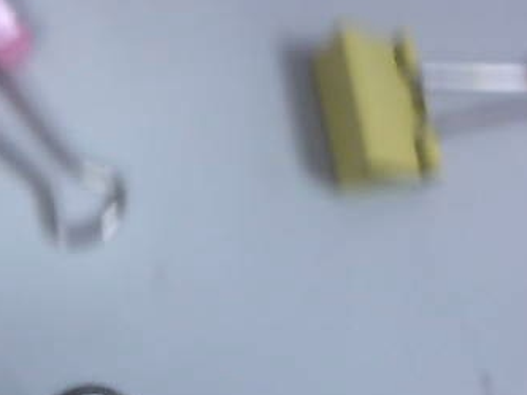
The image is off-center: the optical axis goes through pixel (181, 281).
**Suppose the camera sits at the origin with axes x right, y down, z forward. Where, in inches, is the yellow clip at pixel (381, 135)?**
[1.2, -0.9, 4.4]

